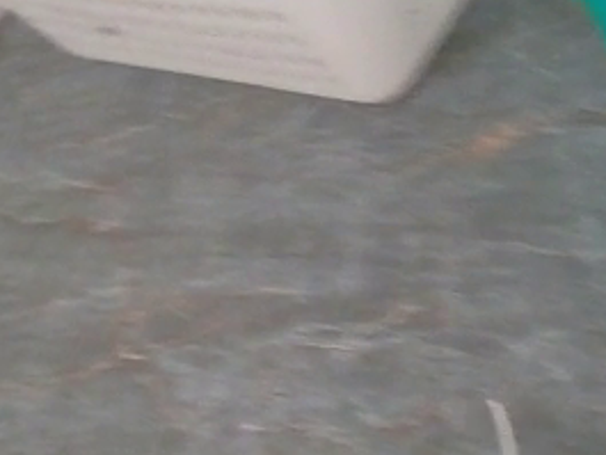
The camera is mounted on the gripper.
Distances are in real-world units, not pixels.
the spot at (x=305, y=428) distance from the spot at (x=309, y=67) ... 132 mm
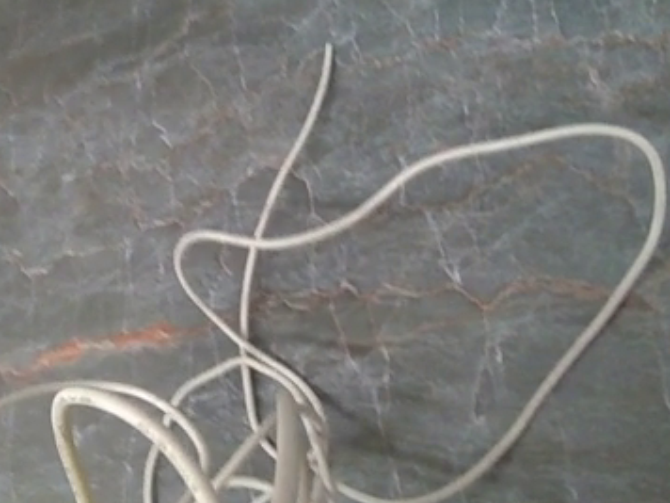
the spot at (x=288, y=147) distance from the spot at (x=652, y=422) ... 105 mm
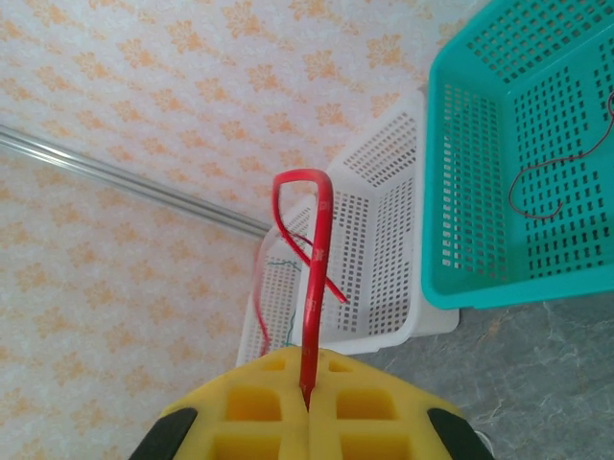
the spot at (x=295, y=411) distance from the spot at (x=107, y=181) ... 906 mm
